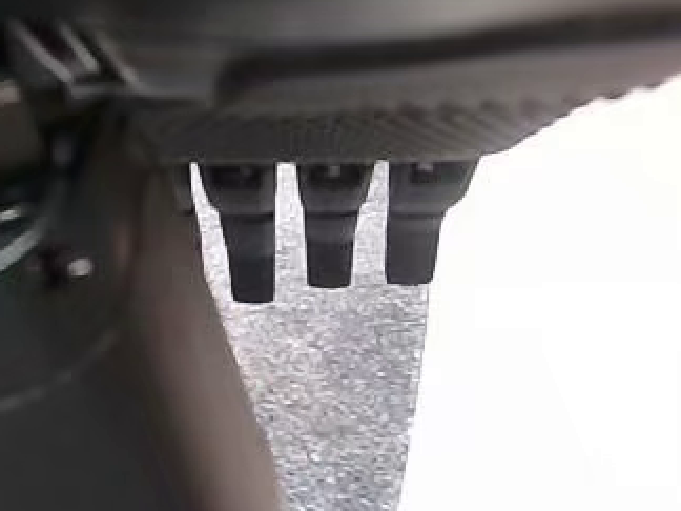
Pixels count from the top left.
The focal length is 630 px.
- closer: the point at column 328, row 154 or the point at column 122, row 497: point at column 122, row 497
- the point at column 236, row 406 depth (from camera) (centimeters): 7.0
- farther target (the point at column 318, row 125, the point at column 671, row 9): point at column 318, row 125
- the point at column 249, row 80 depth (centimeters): 5.3
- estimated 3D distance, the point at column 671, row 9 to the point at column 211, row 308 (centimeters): 4.7
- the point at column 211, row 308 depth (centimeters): 6.8
